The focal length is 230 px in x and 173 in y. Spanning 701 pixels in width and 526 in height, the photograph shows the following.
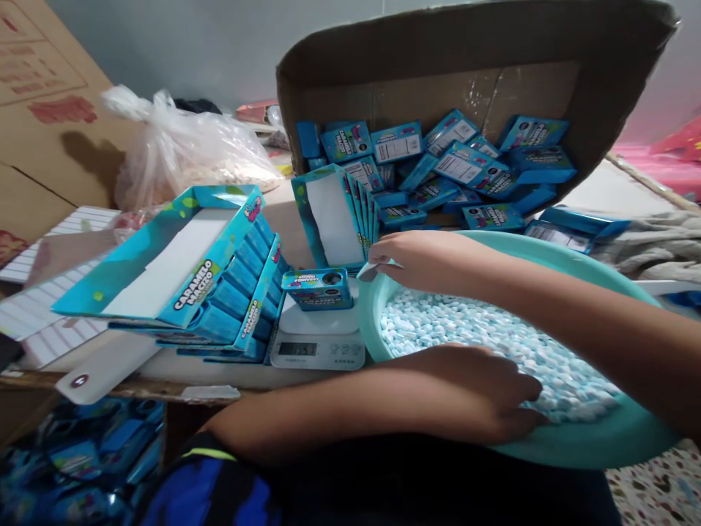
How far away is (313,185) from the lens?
402mm

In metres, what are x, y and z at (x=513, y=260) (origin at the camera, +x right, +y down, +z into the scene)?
(0.130, -0.003, 0.193)

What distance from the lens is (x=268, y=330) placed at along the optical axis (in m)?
0.334

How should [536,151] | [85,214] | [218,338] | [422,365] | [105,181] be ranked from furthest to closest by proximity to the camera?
[105,181], [85,214], [536,151], [218,338], [422,365]

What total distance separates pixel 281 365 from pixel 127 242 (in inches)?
10.43

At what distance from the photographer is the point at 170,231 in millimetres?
255

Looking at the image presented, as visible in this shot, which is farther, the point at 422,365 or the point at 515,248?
the point at 515,248

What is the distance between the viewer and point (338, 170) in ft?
1.154

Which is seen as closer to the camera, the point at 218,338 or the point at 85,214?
the point at 218,338

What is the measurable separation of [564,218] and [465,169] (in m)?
0.216

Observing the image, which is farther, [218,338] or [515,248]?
[515,248]

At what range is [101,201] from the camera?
556mm

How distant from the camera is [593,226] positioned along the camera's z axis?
40.8 centimetres

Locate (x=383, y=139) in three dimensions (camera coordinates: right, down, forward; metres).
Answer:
(0.065, -0.328, 0.468)

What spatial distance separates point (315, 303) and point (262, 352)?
111 millimetres

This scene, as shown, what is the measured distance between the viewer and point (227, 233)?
21.7 centimetres

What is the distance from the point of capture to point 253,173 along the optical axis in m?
0.617

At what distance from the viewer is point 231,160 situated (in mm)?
580

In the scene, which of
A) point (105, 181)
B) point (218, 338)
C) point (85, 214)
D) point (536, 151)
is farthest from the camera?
point (105, 181)

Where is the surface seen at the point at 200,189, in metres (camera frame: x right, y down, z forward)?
(-0.188, -0.122, 0.282)

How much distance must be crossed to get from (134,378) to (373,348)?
14.52 inches

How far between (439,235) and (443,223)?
0.302m

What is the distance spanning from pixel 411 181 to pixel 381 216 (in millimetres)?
114
